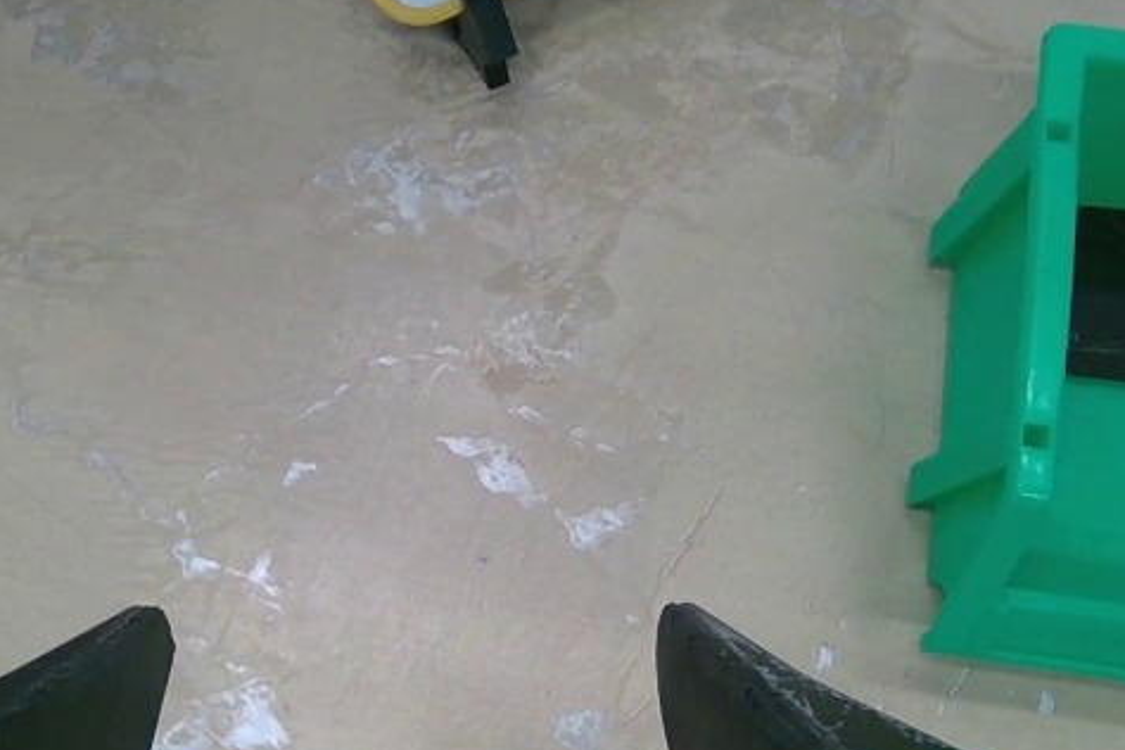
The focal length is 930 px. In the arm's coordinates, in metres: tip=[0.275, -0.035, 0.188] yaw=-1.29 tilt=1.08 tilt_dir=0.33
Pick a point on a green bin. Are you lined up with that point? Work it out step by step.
Green bin: pixel (1095, 402)
Going straight down, the gripper lands at: (474, 669)
Error right in the image ≈ 0.216 m
Error up in the image ≈ 0.088 m
Image right, in the arm's axes = (cos(yaw), sin(yaw)) = (cos(-1.29), sin(-1.29)) = (0.277, -0.961)
Image up, in the arm's axes = (-sin(yaw), cos(yaw)) = (0.961, 0.277)
Move = error right * image right + error up * image up = 0.216 * (0.277, -0.961) + 0.088 * (0.961, 0.277) = (0.144, -0.183) m
Target = tip + move = (0.275, -0.035) + (0.144, -0.183) = (0.419, -0.218) m
Length of the move = sqrt(0.144^2 + (-0.183)^2) = 0.233 m
Lined up (within 0.02 m)? 0.233 >= 0.02, so no
